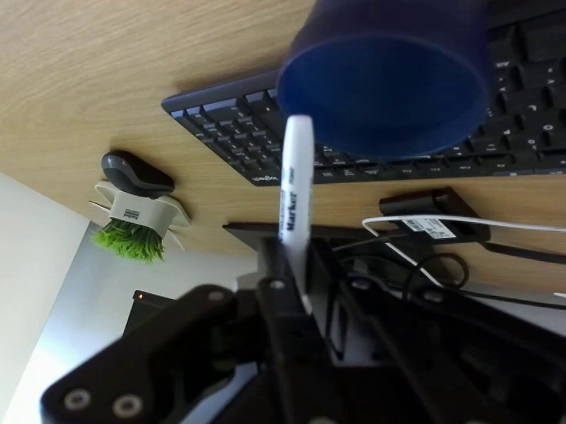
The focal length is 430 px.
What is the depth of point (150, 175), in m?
0.541
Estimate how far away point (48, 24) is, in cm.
33.5
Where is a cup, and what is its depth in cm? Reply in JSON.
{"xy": [385, 74], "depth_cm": 17.2}
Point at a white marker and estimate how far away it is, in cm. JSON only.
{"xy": [298, 133], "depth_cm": 15.6}
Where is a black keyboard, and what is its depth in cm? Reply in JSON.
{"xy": [534, 139], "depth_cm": 25.2}
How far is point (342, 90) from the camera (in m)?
0.187
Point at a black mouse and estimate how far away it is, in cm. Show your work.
Location: (133, 175)
Opposite edges: (102, 157), (165, 195)
Apparent size = sqrt((165 - 102)^2 + (195 - 157)^2) = 74 px
True size ≈ 9.2 cm
Depth = focal length * true size / apparent size = 430 * 9.2 / 74 = 53.5 cm
